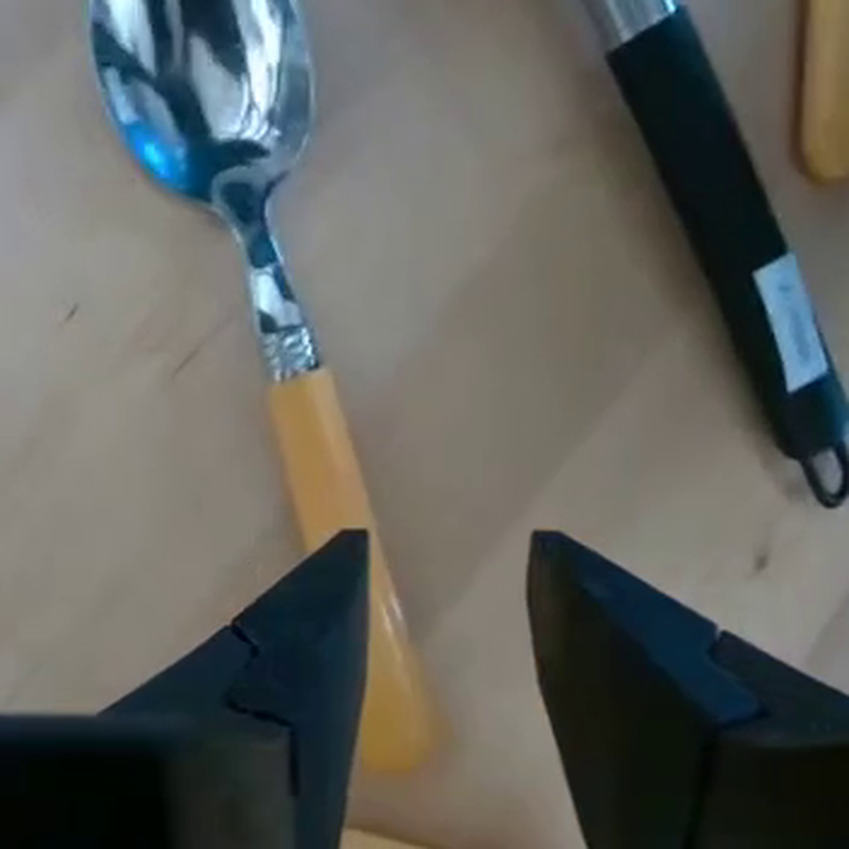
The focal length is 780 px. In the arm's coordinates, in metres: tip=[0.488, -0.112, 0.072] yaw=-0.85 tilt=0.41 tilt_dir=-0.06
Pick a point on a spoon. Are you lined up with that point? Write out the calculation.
Spoon: pixel (203, 61)
Going straight down, the gripper lands at: (334, 498)
Error right in the picture ~ -0.029 m
Error up in the picture ~ 0.085 m
Picture right, in the arm's axes = (cos(yaw), sin(yaw)) = (cos(-0.85), sin(-0.85)) = (0.660, -0.751)
Picture up, in the arm's axes = (-sin(yaw), cos(yaw)) = (0.751, 0.660)
Move = error right * picture right + error up * picture up = -0.029 * (0.660, -0.751) + 0.085 * (0.751, 0.660) = (0.045, 0.078) m
Target = tip + move = (0.488, -0.112) + (0.045, 0.078) = (0.533, -0.034) m
Length of the move = sqrt(0.045**2 + 0.078**2) = 0.090 m
Lined up (within 0.02 m)? 0.090 >= 0.02, so no
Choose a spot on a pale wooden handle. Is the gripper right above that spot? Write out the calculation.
Pale wooden handle: pixel (835, 54)
Going straight down, the gripper lands at: (334, 498)
Error right in the picture ~ 0.124 m
Error up in the picture ~ 0.106 m
Picture right, in the arm's axes = (cos(yaw), sin(yaw)) = (cos(-0.85), sin(-0.85)) = (0.660, -0.751)
Picture up, in the arm's axes = (-sin(yaw), cos(yaw)) = (0.751, 0.660)
Move = error right * picture right + error up * picture up = 0.124 * (0.660, -0.751) + 0.106 * (0.751, 0.660) = (0.161, -0.023) m
Target = tip + move = (0.488, -0.112) + (0.161, -0.023) = (0.649, -0.135) m
Length of the move = sqrt(0.161**2 + (-0.023)**2) = 0.163 m
Lined up (within 0.02 m)? 0.163 >= 0.02, so no
